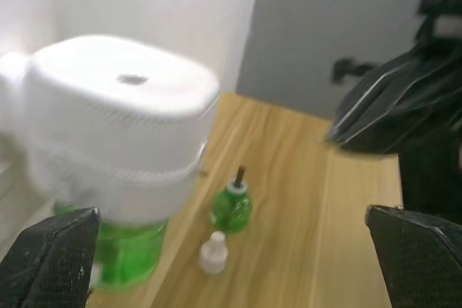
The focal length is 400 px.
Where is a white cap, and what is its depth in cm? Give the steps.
Pixel: (213, 252)
Endpoints: (208, 274), (219, 231)
Apparent size = √((219 - 208)² + (274 - 231)²) = 44 px
Physical size ≈ 4.0 cm
Depth = focal length · physical size / apparent size = 400 · 4.0 / 44 = 36.4 cm
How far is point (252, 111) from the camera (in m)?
0.58
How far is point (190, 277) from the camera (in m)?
0.34
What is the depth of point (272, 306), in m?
0.34
